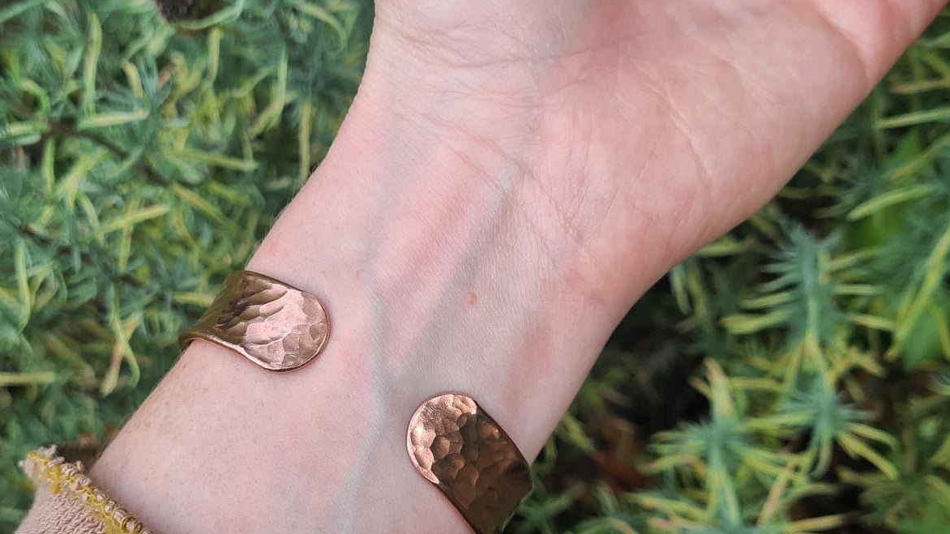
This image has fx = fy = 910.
[request] The copper cuff bracelet seen at (432, 429) nearer to the lens than the spot at pixel (183, 53)?
[reply] Yep
[request] Is the spot at pixel (715, 68) nearer than 7 centimeters to the camera or not?
[reply] Nope
[request] Could you estimate how far the spot at pixel (842, 152) is from the camera?
[reply] 17.6 centimeters
[request] Tell me the distance from the camera to the spot at pixel (579, 158).
[reply] 16.1 centimeters
